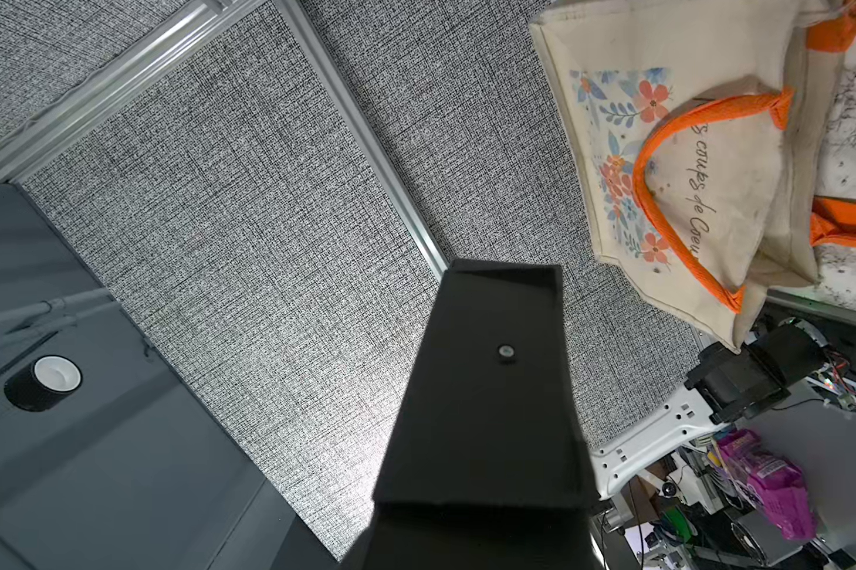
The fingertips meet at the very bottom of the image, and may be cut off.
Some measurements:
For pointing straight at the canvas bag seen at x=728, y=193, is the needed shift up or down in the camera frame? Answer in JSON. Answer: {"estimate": "up"}
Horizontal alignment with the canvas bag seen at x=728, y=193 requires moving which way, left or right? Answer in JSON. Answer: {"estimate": "right"}
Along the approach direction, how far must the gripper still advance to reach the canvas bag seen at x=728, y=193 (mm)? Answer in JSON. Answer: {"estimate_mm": 340}
